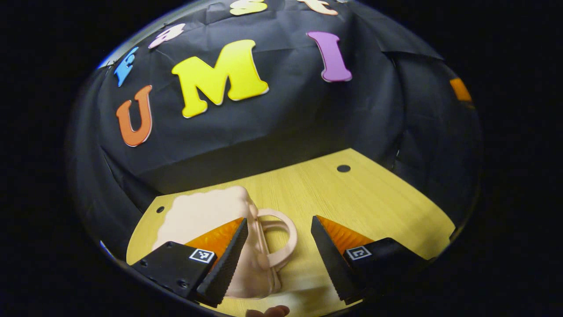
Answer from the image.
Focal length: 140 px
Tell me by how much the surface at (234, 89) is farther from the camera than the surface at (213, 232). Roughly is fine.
27 cm
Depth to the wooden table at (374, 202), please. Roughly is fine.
28 cm
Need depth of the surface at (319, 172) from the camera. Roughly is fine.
46 cm
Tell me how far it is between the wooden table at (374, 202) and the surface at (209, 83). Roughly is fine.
62 cm
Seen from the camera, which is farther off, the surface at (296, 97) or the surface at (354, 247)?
The surface at (296, 97)
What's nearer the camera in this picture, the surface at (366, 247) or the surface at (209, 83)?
The surface at (366, 247)
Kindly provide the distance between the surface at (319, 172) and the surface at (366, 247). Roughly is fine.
41 cm
